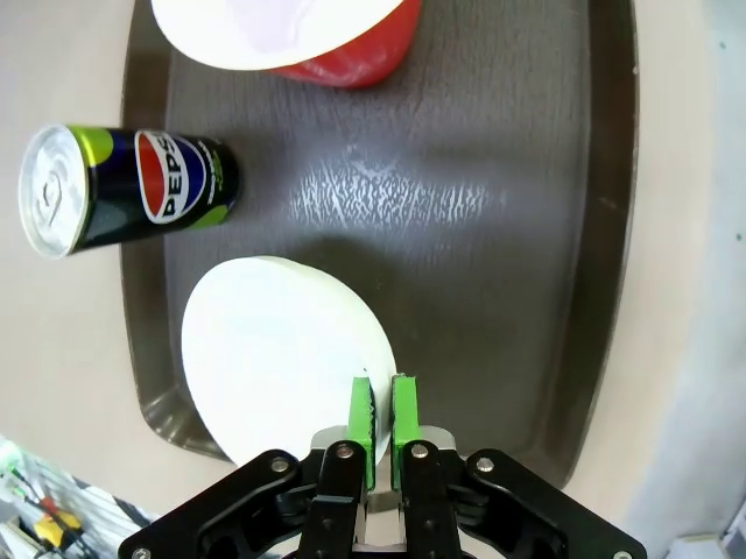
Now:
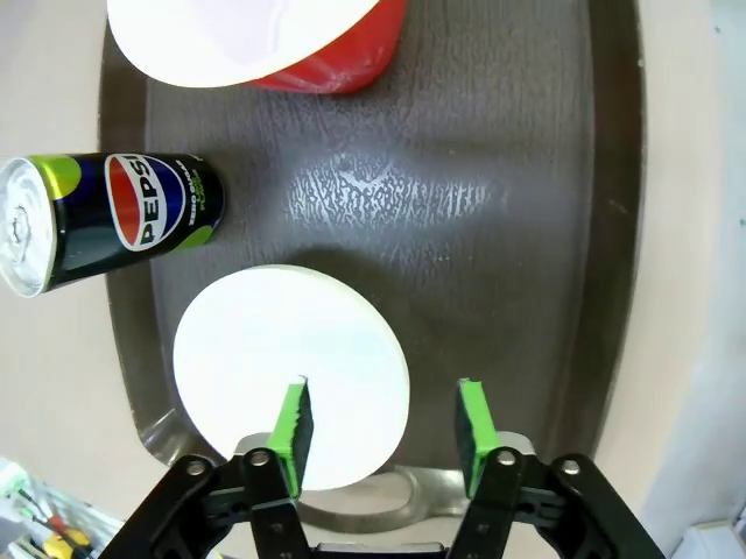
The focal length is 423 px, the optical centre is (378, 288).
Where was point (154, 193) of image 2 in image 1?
[178, 169]
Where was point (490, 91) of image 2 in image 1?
[494, 92]
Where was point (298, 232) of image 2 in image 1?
[309, 216]
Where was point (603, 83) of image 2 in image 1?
[600, 89]
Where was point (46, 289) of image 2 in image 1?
[71, 252]
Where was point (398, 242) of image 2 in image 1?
[402, 229]
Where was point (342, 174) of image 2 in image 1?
[353, 163]
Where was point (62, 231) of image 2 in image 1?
[93, 197]
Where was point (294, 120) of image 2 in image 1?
[310, 111]
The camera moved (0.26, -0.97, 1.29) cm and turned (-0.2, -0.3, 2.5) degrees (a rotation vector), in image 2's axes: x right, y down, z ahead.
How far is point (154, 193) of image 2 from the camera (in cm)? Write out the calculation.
In image 1: (178, 169)
Lens distortion: too large to triangulate
Estimated depth: about 15.5 cm
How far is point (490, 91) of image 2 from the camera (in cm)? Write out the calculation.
In image 1: (494, 92)
Lens distortion: too large to triangulate
Estimated depth: about 18.3 cm
